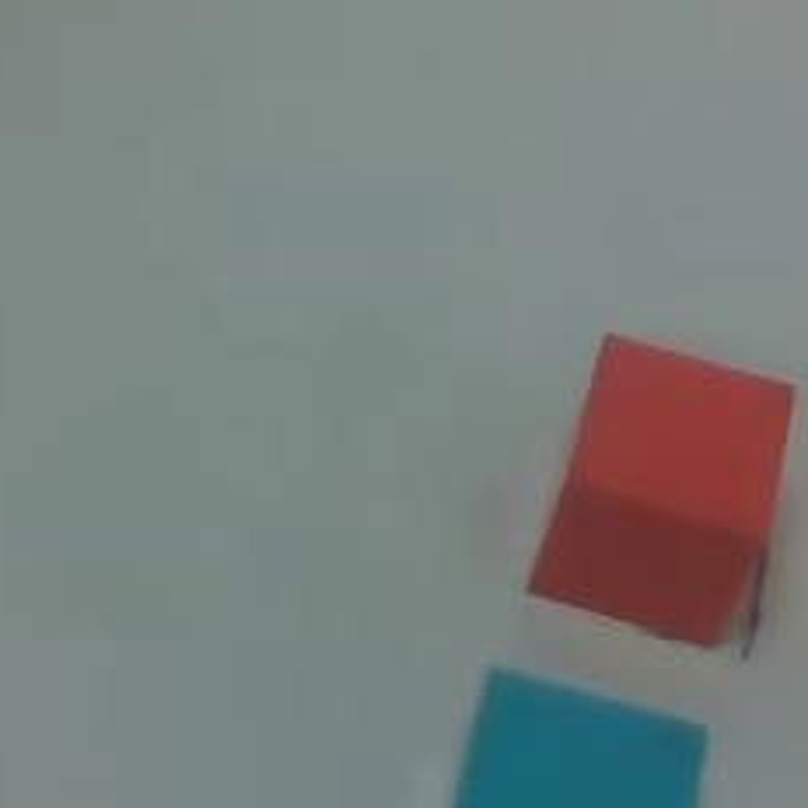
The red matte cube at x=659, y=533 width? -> approximately 3.9 cm
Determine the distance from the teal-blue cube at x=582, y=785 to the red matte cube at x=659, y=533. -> approximately 6.5 cm
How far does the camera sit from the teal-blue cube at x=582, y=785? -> approximately 36.6 cm
